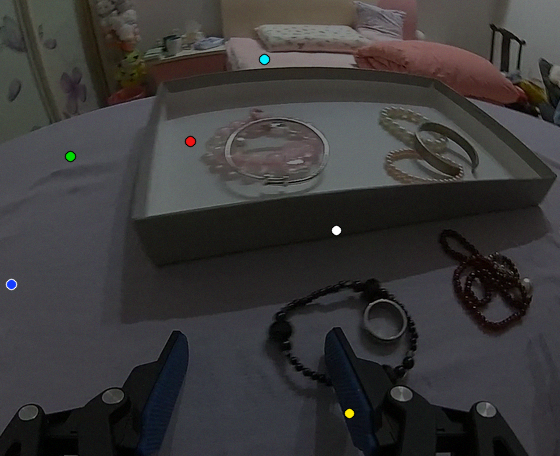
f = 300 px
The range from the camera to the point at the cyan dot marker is 1396 millimetres.
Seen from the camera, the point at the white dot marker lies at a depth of 161 millimetres.
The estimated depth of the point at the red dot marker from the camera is 237 millimetres.
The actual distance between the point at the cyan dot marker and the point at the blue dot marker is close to 1553 millimetres.
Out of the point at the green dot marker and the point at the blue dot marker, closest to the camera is the point at the blue dot marker.
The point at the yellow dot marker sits 75 millimetres from the camera.
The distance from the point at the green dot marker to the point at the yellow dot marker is 299 millimetres.
